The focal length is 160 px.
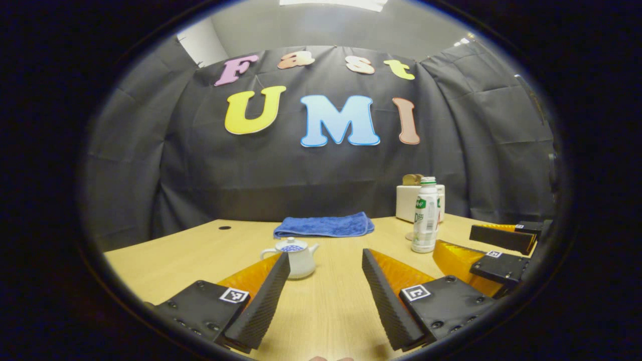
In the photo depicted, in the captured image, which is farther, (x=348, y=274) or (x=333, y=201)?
(x=333, y=201)

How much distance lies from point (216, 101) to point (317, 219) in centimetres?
102.7

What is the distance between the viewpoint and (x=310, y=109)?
0.759m

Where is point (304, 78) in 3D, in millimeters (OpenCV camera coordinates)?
(-105, -748, 786)

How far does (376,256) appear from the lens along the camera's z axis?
124mm

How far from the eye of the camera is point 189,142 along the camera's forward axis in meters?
0.681

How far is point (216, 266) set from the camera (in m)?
0.277

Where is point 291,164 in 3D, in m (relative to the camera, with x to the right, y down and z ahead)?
(-0.144, -0.109, 0.739)

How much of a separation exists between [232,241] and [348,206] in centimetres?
53.4

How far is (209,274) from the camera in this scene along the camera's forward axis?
0.778 feet

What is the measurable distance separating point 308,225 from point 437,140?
920 millimetres

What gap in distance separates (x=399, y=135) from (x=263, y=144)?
2.372 ft

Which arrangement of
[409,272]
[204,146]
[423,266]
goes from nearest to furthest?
1. [409,272]
2. [423,266]
3. [204,146]

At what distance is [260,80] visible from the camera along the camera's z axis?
30.67 inches

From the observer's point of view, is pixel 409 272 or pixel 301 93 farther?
pixel 301 93

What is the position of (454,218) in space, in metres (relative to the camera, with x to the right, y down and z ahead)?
(0.615, 0.178, 0.534)

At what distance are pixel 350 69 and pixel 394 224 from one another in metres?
1.104

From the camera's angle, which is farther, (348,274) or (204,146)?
(204,146)

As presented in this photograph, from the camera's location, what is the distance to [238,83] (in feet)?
2.513

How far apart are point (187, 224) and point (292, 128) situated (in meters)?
0.886

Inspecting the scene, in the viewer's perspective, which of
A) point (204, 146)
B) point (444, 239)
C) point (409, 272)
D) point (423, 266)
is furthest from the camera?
point (204, 146)

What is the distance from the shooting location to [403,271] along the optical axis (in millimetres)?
93

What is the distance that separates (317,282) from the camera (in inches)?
10.21
